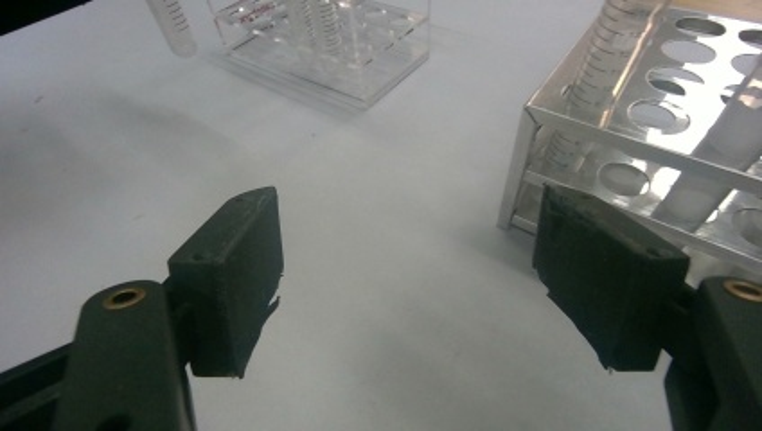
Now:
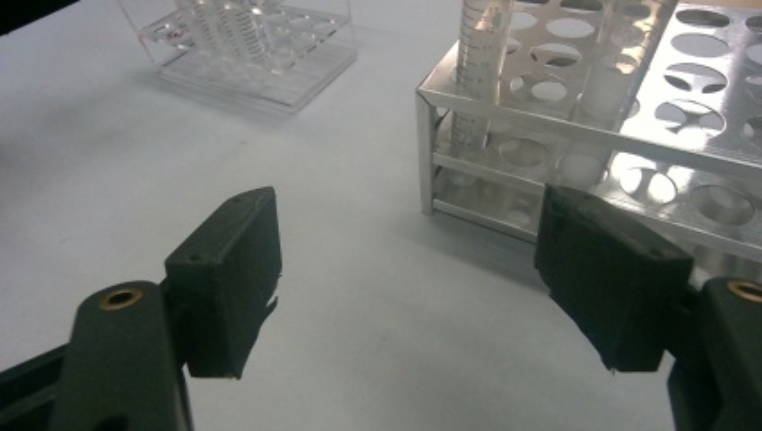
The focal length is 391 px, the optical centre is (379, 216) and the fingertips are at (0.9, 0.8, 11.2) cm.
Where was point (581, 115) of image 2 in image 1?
[705, 150]
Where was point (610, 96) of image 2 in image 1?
[744, 133]
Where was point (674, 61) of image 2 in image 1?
out of view
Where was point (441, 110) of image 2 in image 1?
[540, 127]
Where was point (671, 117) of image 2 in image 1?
out of view
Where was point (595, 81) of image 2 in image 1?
[728, 117]
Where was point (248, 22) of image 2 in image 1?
[331, 14]
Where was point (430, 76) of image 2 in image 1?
[538, 92]
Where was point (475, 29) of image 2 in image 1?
[607, 51]
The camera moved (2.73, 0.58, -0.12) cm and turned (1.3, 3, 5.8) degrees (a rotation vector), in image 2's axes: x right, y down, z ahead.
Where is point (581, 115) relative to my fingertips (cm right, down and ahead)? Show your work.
In image 1: (705, 150)
Lens distortion: small
Without the rotation = (705, 150) rotated by (-1.3, -3, -5.8) degrees = (663, 131)
Shift in x = 663 - 581 = 82 px
Pixels from centre = 663 - 379 = 284 px
Depth = (focal length * move right - pixels from centre * move ahead) / shift = (391 * 2.73 - 284 * (-0.12)) / 82 = (1067.43 - (-34.08)) / 82 = 1101.51 / 82 = 13.4 cm
Right of the camera = (x - centre x) * depth / focal length = (581 - 379) * 13.4 / 391 = 6.9 cm
Down from the camera = (y - centre y) * depth / focal length = (115 - 216) * 13.4 / 391 = -3.5 cm
From the fingertips = (right, down, depth) - fingertips = (6.9, -3.5, 13.4) - (0.9, 0.8, 11.2) = (6.0, -4.3, 2.2) cm
Would closing now pinch that exact spot? no
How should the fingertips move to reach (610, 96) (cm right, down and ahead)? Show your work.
In image 1: (744, 133)
Lens distortion: small
Without the rotation = (744, 133) rotated by (-1.3, -3, -5.8) degrees = (697, 112)
Shift in x = 697 - 610 = 87 px
Pixels from centre = 697 - 379 = 318 px
Depth = (focal length * move right - pixels from centre * move ahead) / shift = (391 * 2.73 - 318 * (-0.12)) / 87 = (1067.43 - (-38.16)) / 87 = 1105.59 / 87 = 12.7 cm
Right of the camera = (x - centre x) * depth / focal length = (610 - 379) * 12.7 / 391 = 7.5 cm
Down from the camera = (y - centre y) * depth / focal length = (96 - 216) * 12.7 / 391 = -3.9 cm
From the fingertips = (right, down, depth) - fingertips = (7.5, -3.9, 12.7) - (0.9, 0.8, 11.2) = (6.6, -4.7, 1.5) cm
Would closing now pinch that exact spot? no
